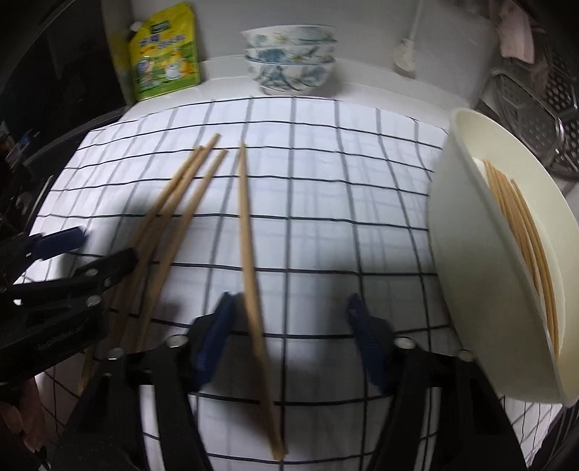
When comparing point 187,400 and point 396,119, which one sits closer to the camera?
point 187,400

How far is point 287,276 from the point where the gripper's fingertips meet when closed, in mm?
19

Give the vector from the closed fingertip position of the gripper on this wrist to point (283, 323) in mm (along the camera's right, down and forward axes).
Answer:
(-5, 7, -9)

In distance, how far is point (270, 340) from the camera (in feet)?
0.380

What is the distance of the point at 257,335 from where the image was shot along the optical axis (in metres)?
0.115

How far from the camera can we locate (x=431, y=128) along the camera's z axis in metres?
0.199

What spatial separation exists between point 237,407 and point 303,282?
0.084 m

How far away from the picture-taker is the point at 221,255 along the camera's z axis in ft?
0.453

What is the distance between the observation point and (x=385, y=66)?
270mm

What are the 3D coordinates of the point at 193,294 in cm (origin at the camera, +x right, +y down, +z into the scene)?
(-5.9, 2.9, 12.5)

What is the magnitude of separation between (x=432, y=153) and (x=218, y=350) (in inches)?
10.86

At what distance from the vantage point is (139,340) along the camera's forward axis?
0.107 m

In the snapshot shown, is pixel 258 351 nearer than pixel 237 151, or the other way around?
pixel 258 351

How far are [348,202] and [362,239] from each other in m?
0.033

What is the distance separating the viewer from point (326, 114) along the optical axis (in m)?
0.206

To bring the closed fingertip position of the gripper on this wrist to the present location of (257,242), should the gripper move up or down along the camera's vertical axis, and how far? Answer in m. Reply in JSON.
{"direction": "up", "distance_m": 0.040}

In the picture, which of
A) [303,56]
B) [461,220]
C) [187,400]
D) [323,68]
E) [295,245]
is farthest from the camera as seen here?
[323,68]

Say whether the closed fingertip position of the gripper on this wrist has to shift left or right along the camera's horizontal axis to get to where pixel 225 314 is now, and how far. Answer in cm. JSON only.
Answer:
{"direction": "left", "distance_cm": 3.1}

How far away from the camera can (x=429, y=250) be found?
0.149 m

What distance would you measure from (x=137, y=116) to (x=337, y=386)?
36.5cm

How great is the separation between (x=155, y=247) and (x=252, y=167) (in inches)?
3.98

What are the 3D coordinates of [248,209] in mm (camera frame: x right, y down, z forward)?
(-30, -27, 156)

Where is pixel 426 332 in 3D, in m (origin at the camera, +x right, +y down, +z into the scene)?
(0.089, 0.056, 0.119)

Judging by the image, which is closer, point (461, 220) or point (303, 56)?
point (461, 220)

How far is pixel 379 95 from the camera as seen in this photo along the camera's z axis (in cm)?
28.7

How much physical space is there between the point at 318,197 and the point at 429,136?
0.174m

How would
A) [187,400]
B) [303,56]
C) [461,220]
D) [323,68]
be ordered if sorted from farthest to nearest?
[323,68] > [303,56] > [461,220] > [187,400]
